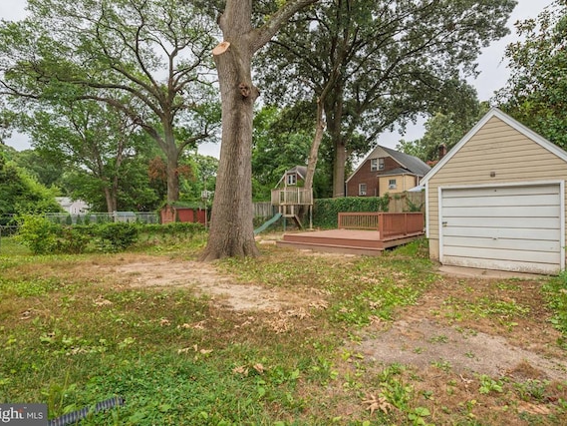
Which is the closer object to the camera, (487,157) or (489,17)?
(487,157)

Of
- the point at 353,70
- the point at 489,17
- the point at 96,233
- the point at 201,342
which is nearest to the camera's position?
the point at 201,342

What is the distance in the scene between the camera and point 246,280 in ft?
17.8

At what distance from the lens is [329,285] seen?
502cm

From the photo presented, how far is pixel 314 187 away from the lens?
24.5 meters

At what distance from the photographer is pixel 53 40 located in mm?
14780

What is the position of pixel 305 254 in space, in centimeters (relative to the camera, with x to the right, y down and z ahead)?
(72, 132, 876)

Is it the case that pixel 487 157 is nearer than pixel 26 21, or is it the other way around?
pixel 487 157

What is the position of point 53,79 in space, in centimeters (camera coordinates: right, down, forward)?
(-1157, -674, 1465)

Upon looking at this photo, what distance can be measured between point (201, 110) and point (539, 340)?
20472 millimetres

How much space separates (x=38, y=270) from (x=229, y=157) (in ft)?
16.1

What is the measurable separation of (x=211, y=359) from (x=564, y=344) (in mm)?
3588

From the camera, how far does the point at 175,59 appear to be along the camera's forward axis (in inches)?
693

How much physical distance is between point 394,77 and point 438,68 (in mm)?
2500

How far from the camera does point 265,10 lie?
12.4 metres

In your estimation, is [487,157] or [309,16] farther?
[309,16]

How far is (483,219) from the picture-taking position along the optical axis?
6363mm

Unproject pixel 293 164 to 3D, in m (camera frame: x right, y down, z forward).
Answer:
(1.05, -4.78, 27.20)

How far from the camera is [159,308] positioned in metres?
3.73

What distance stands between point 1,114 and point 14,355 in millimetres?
19607

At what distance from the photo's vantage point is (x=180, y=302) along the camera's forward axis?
3970 millimetres

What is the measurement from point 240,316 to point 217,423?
1.83 m

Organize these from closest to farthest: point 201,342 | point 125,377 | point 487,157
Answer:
point 125,377 < point 201,342 < point 487,157
